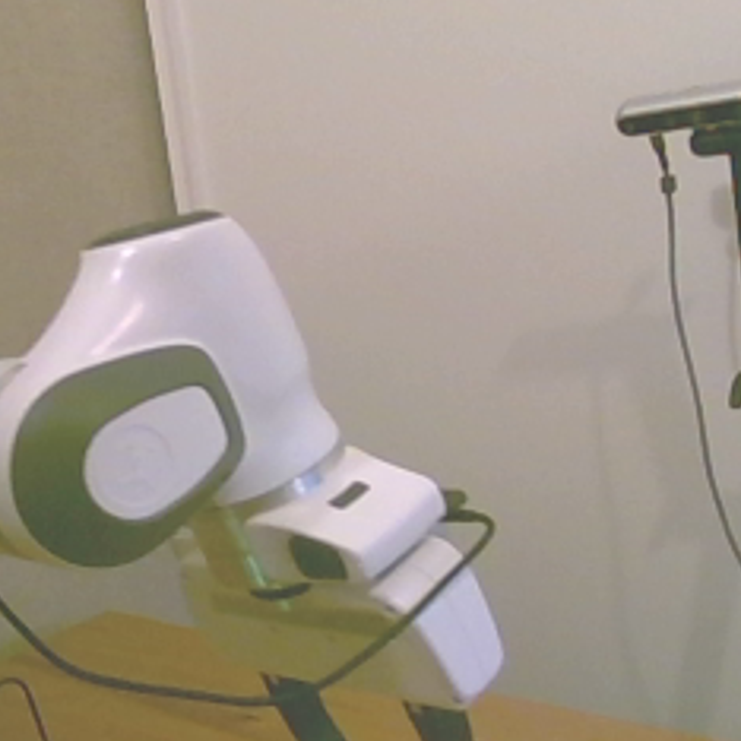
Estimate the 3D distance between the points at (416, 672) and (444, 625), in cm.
3.6
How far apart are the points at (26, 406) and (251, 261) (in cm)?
12.9
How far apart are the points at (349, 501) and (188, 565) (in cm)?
14.0
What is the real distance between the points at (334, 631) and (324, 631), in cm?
0.7
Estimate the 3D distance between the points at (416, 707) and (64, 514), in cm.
21.4
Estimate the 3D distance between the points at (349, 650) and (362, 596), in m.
0.056
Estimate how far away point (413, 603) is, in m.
0.557
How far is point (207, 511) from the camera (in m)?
0.590
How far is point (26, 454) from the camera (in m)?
0.500
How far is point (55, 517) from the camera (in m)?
0.505
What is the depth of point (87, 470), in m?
0.503
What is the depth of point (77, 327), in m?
0.532
